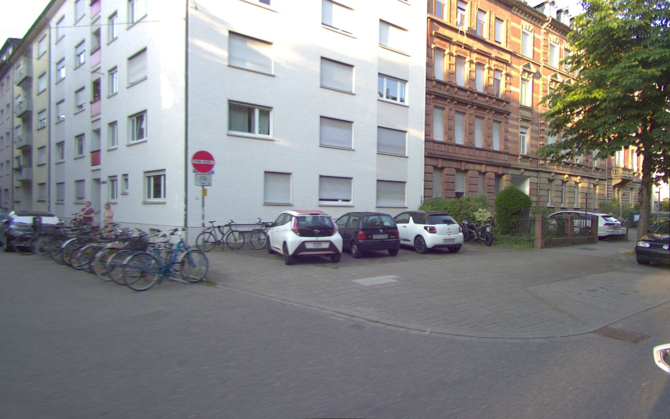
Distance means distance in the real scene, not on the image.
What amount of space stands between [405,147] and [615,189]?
1128 inches

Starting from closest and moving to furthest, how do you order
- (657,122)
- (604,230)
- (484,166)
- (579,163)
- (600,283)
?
(600,283)
(657,122)
(604,230)
(484,166)
(579,163)

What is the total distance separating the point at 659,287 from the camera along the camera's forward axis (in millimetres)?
7344

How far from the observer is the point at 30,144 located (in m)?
28.8

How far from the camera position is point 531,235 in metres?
14.4

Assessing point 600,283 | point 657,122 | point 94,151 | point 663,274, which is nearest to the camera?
point 600,283

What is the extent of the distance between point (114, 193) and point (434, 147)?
18151 millimetres

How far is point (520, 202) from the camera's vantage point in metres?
15.1

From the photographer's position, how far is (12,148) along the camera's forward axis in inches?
1324

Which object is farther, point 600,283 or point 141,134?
point 141,134

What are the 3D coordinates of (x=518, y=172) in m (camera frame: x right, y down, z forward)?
(13.39, -2.82, 25.45)

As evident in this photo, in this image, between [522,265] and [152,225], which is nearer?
[522,265]

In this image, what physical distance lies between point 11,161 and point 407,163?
38.6 metres

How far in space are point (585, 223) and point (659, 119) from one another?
680 centimetres

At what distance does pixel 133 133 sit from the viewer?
16798 mm

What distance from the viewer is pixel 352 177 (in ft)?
57.9

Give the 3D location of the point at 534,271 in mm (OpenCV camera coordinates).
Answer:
(5091, 1480, 8893)

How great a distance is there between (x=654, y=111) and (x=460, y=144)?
11.0 meters

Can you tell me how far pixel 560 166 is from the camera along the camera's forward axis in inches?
1119

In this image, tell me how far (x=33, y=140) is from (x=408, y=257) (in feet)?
109

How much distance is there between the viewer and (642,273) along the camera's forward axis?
349 inches

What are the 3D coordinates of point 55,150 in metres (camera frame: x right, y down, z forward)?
(-20.41, -4.26, 24.84)

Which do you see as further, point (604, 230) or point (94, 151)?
point (94, 151)
